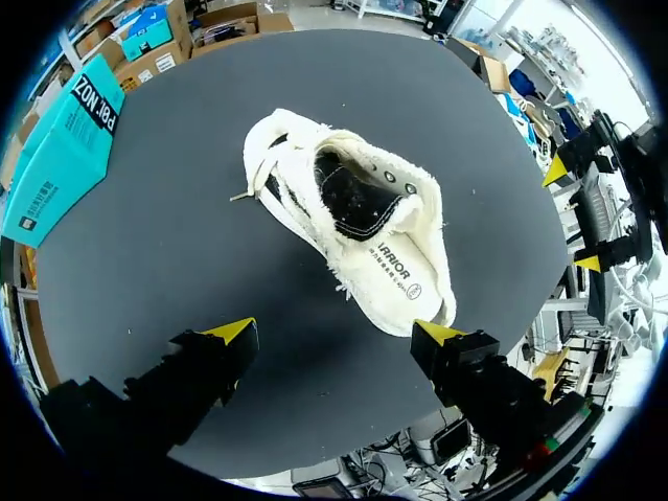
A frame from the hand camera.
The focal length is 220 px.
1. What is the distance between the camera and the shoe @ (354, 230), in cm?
Around 13.0 cm.
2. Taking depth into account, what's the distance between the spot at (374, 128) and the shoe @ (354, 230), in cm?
I'd say 19.2 cm.
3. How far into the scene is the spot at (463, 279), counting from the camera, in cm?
23.2 cm or so.
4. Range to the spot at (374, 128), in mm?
250 mm.
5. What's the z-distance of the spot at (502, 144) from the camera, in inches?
Somewhere near 11.8 in.
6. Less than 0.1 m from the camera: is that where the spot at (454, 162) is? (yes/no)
No.
